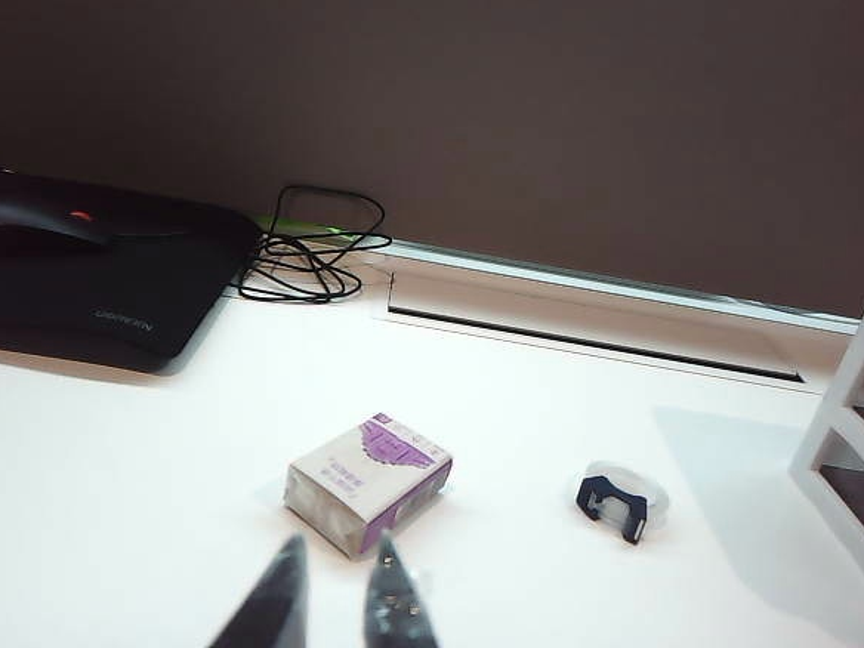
1. Is the gripper going to be short of the purple box seen at column 369, row 481 even after moving 33 cm in the direction it points? (Y/N)
N
